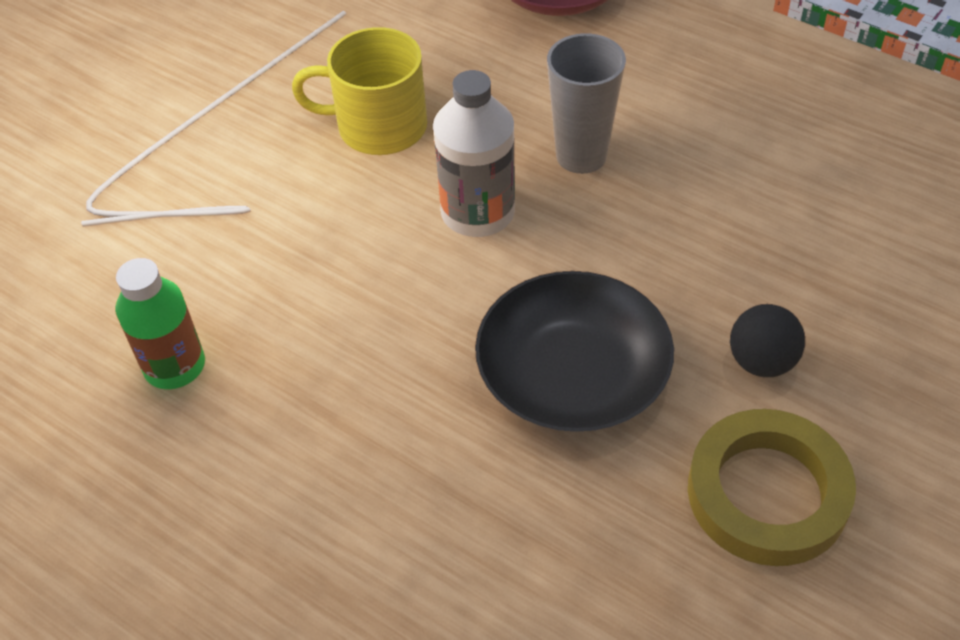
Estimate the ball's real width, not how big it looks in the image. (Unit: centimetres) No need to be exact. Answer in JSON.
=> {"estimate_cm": 5}
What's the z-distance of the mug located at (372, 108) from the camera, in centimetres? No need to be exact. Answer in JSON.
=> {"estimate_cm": 104}
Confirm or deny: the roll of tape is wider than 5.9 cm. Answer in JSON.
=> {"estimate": true}
